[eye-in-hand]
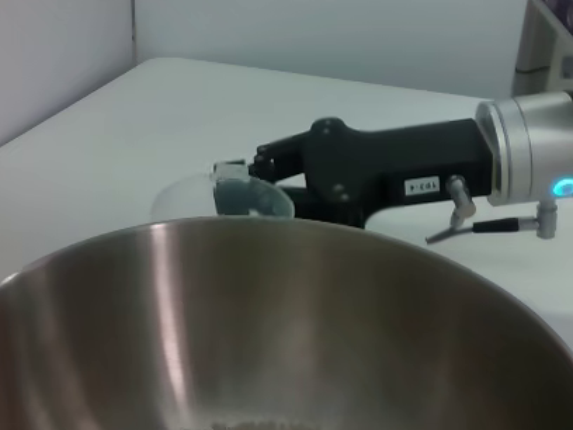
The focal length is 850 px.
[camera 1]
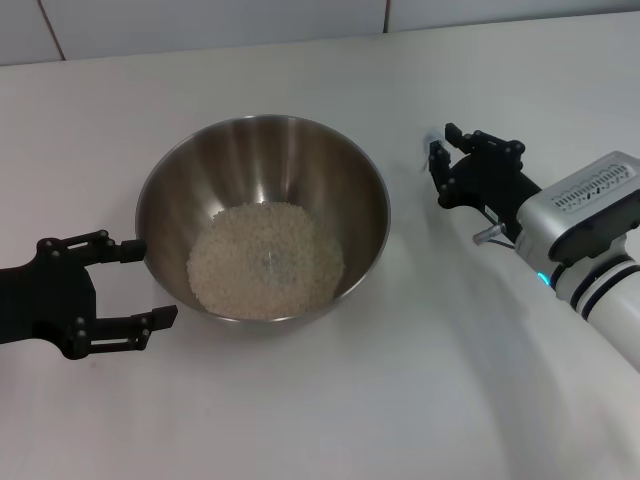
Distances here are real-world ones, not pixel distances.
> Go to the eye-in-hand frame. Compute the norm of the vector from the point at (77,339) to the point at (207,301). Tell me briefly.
Best guess: 6.3 centimetres.
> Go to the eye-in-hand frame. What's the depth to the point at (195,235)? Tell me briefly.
Somewhere near 38.6 centimetres.
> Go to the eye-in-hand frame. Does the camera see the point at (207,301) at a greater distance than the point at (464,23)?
no
